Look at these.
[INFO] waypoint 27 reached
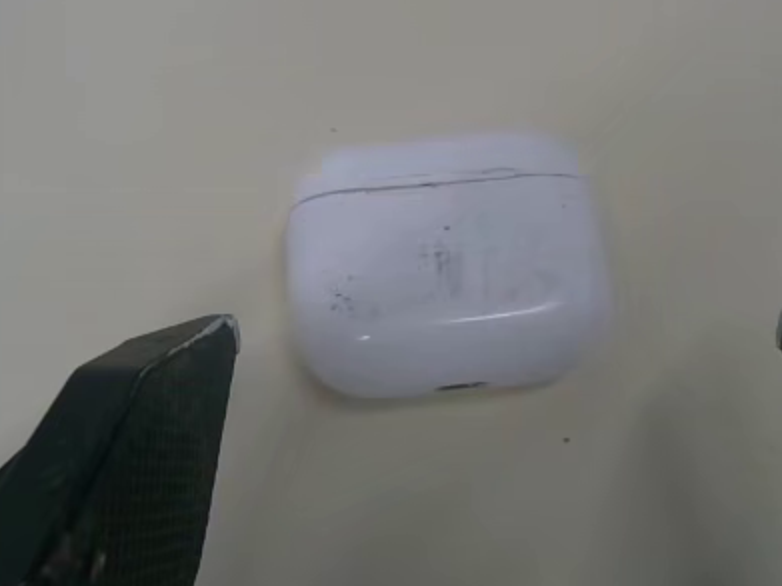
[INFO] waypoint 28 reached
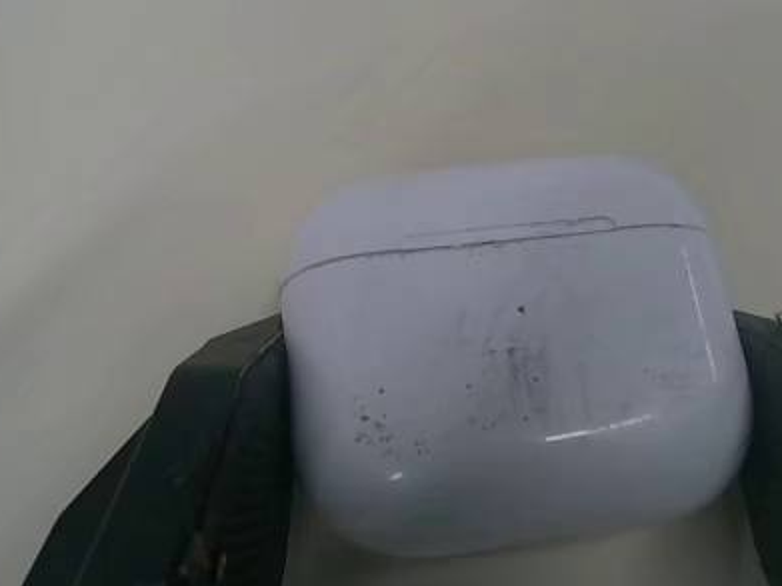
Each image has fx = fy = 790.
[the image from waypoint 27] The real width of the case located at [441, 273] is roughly 4.4 cm.
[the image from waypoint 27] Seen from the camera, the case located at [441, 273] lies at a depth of 10.6 cm.
